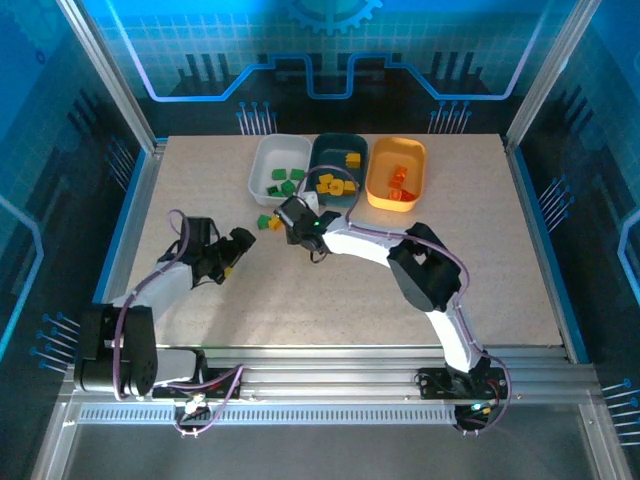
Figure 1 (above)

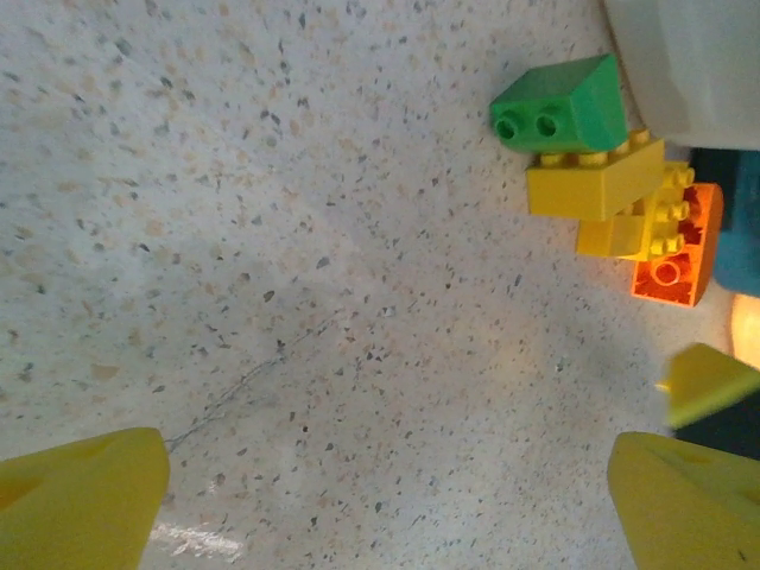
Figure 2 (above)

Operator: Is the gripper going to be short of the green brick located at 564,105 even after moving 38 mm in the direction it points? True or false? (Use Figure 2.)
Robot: True.
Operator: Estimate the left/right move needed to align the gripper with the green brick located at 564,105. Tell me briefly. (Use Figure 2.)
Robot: That's 55 mm right.
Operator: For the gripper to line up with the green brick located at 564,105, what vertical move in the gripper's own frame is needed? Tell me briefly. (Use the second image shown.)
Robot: Estimate: 58 mm up.
